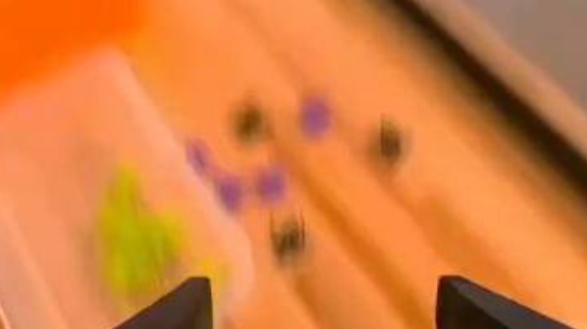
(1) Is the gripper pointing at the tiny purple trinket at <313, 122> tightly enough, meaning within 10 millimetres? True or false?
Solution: false
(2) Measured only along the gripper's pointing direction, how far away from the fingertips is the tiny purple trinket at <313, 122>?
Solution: 282 millimetres
